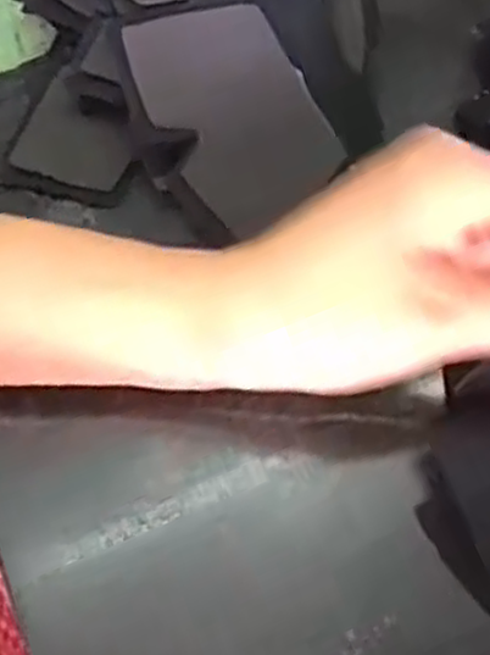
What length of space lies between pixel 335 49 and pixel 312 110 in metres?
0.029

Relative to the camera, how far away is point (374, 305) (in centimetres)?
22.6

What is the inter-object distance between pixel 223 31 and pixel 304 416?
0.141 m

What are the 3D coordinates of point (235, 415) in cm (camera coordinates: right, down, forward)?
(-0.2, 3.0, 30.1)

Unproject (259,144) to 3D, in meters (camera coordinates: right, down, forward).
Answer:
(0.006, -0.067, 0.310)

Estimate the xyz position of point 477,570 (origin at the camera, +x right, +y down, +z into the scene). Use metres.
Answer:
(0.074, 0.077, 0.269)

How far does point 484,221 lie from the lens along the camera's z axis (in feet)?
0.731

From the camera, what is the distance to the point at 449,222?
22.4 centimetres

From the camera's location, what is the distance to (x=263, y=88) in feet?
0.998

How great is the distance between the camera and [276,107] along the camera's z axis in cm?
30.4

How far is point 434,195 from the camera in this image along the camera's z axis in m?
0.225

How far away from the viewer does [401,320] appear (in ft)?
0.743

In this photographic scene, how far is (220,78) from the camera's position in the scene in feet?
1.003

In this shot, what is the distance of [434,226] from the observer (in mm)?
225

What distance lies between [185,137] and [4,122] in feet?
0.263
